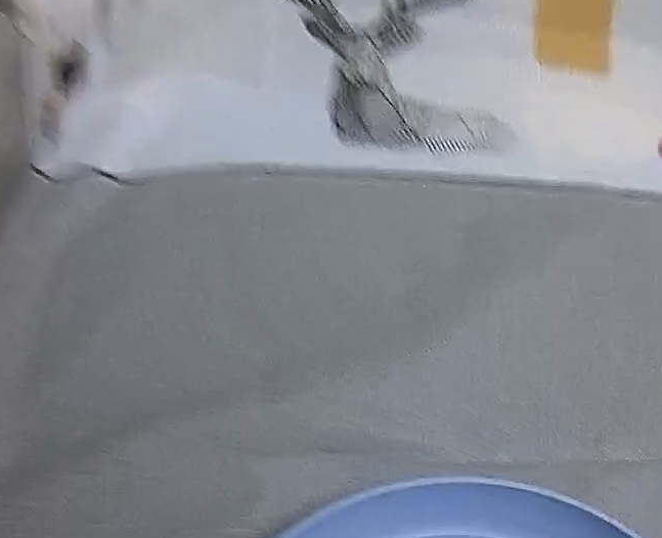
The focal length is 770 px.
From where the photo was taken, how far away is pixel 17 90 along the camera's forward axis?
1.195 feet

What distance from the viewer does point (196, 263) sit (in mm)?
382

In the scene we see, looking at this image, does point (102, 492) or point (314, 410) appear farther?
point (314, 410)

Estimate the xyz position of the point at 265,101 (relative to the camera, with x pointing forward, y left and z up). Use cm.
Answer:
(50.0, 4.2, 11.3)

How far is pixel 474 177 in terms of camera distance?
1.529 ft

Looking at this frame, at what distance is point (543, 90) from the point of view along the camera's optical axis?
1.738ft

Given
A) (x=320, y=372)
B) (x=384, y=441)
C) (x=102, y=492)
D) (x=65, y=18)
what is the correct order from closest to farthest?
(x=102, y=492) → (x=384, y=441) → (x=320, y=372) → (x=65, y=18)

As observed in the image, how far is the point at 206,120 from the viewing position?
484mm

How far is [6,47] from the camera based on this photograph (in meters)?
0.35

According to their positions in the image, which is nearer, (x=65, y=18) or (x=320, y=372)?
(x=320, y=372)

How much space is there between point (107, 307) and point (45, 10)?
0.18m

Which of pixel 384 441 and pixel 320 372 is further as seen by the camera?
pixel 320 372

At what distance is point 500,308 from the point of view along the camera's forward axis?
0.38 m

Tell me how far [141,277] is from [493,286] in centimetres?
17.7

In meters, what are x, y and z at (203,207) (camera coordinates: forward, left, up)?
(0.420, 0.070, 0.035)

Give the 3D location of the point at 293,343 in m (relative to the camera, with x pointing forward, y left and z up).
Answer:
(0.344, 0.017, -0.033)

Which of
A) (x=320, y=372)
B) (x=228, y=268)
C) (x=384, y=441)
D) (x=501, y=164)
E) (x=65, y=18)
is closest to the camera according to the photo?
(x=384, y=441)

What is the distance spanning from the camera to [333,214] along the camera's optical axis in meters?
0.42

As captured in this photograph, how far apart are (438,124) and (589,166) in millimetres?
105

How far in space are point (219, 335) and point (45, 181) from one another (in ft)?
0.52

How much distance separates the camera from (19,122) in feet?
1.21

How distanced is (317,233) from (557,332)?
13.5 centimetres

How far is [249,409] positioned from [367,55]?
11.83 inches
